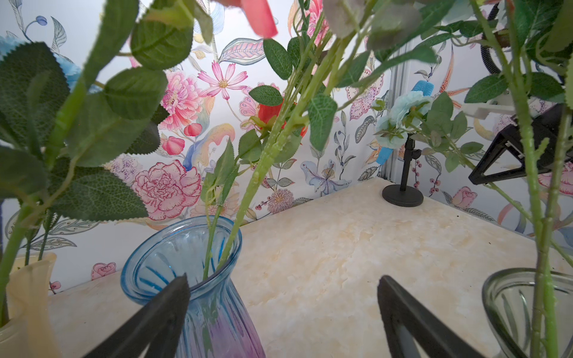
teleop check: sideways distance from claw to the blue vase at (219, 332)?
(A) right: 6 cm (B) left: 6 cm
(B) left: 6 cm
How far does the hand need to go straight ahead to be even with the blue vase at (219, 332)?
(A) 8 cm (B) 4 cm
(B) 4 cm
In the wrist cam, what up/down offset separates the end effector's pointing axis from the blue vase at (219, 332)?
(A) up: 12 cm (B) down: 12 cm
(B) down: 12 cm
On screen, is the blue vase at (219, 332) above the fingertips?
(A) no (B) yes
(A) no
